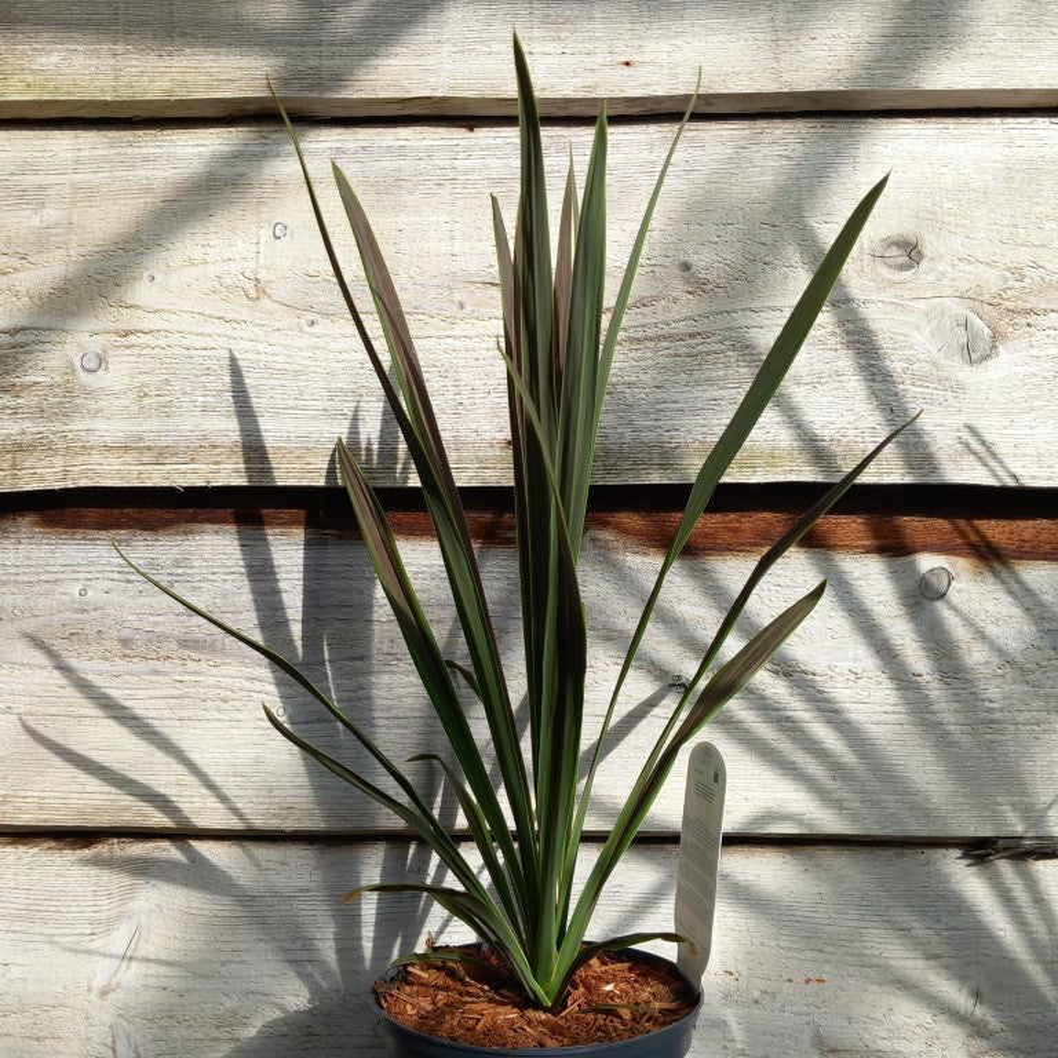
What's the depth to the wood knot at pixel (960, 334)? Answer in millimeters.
about 1011 millimeters
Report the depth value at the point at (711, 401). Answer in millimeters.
about 1011 millimeters
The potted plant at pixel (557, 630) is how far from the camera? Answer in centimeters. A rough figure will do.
about 87 centimeters
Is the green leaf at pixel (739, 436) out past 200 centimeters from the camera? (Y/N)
N
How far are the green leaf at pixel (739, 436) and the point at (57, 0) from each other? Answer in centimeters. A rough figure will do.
about 52 centimeters
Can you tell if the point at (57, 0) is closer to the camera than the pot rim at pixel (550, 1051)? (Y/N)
N
